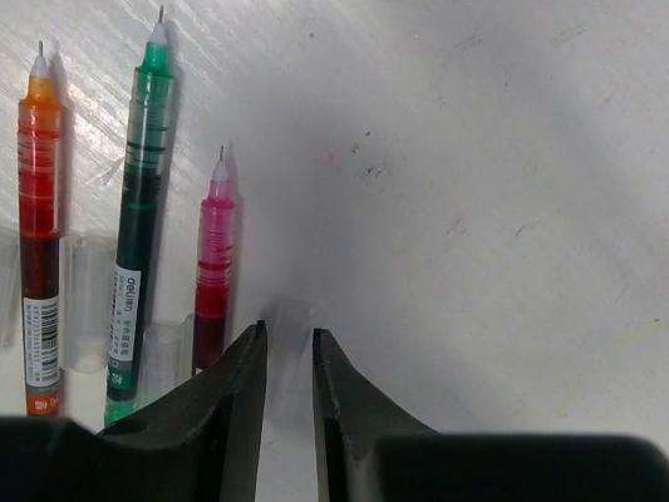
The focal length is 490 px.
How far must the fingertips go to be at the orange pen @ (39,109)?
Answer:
8.9 cm
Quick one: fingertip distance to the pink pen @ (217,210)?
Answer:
4.5 cm
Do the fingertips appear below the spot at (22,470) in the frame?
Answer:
no
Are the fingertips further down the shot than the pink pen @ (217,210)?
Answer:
yes
